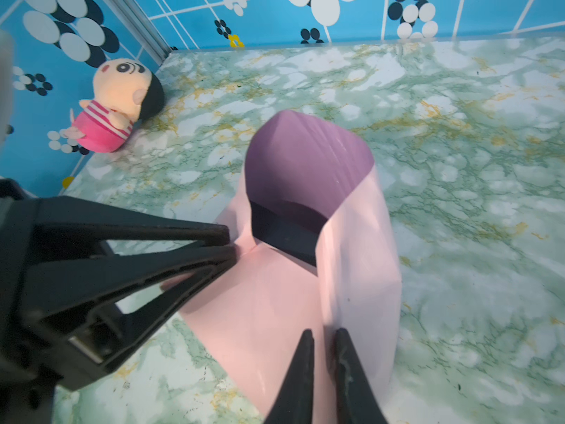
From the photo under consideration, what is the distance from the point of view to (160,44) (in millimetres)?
651

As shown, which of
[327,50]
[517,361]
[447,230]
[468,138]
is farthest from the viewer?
[327,50]

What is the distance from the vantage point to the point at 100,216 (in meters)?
0.129

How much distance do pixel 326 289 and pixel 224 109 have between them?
1.440 feet

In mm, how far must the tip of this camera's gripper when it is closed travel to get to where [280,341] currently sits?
27

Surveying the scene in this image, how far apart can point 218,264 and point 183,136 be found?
384mm

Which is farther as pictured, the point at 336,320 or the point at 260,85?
the point at 260,85

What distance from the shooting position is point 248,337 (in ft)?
0.409

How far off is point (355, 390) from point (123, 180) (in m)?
0.522

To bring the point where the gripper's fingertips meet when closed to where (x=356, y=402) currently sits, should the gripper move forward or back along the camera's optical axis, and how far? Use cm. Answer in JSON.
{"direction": "back", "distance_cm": 3.6}

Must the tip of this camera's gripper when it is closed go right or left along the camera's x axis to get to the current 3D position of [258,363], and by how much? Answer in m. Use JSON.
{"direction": "left", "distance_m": 0.026}

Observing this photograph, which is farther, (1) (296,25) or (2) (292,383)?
(1) (296,25)

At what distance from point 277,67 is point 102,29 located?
0.424 meters

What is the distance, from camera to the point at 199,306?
0.147 metres

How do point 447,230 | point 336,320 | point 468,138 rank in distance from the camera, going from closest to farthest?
1. point 336,320
2. point 447,230
3. point 468,138

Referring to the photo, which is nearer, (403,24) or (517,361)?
(517,361)

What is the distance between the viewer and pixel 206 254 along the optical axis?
0.461 feet

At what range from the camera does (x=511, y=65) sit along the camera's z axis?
0.916 ft

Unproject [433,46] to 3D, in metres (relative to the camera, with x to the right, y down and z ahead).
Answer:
(0.242, -0.248, 0.343)

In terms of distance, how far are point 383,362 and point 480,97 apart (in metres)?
0.347

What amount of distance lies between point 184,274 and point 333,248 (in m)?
0.084

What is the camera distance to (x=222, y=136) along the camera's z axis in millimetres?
429

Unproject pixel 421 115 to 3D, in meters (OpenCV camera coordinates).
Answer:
(0.192, -0.125, 0.300)

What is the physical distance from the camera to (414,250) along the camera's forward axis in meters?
0.236

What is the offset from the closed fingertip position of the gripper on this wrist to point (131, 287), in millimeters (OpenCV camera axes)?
(-82, -17, 24)

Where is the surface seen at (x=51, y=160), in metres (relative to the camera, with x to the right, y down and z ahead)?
(-0.465, -0.100, 0.562)

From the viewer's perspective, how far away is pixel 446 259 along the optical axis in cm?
22.0
